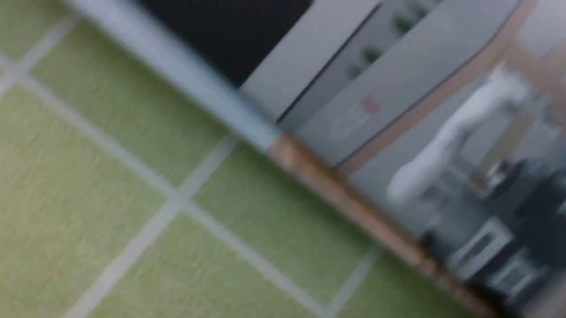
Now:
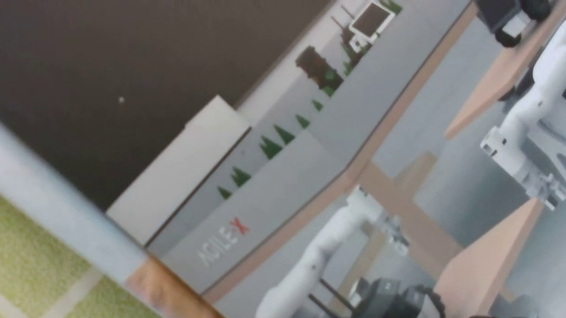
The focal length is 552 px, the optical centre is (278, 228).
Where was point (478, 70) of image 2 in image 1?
out of view
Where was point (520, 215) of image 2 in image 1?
out of view
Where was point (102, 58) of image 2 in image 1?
out of view
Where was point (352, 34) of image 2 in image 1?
out of view
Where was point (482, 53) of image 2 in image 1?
out of view
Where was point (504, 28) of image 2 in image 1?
out of view
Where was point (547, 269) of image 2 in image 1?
out of view
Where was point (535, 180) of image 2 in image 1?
out of view
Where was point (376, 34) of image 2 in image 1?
out of view
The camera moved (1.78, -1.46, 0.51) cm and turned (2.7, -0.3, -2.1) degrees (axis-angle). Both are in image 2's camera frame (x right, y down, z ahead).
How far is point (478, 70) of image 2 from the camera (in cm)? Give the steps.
Same point in image 1: out of view, so can't triangulate
Estimated depth ≈ 14.4 cm
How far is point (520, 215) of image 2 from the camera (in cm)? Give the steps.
Same point in image 1: out of view, so can't triangulate
Estimated depth ≈ 13.9 cm
